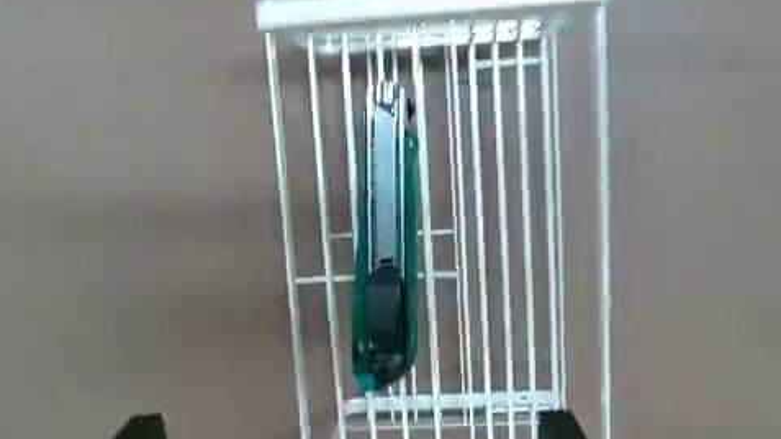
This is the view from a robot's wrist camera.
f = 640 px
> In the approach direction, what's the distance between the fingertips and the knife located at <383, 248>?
Approx. 9.3 inches.
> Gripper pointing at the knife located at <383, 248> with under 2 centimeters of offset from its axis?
yes
